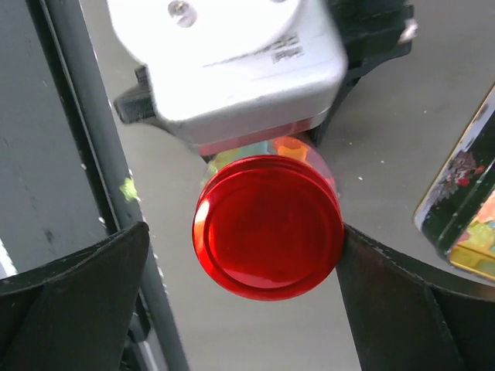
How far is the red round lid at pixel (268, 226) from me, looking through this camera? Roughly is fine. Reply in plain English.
The range from the camera to the red round lid at pixel (268, 226) is 0.12 m.

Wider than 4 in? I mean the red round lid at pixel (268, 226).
No

